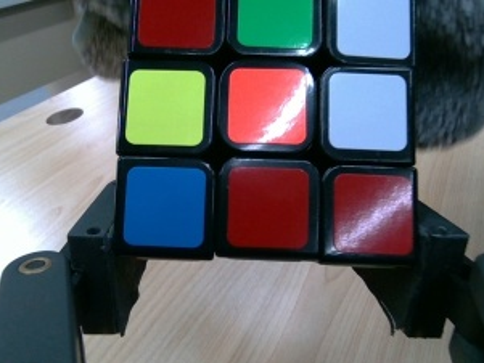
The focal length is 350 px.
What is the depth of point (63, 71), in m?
1.681
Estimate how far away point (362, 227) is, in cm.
7.0
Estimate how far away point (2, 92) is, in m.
1.462
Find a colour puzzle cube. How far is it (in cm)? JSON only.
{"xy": [267, 172], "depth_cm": 7.1}
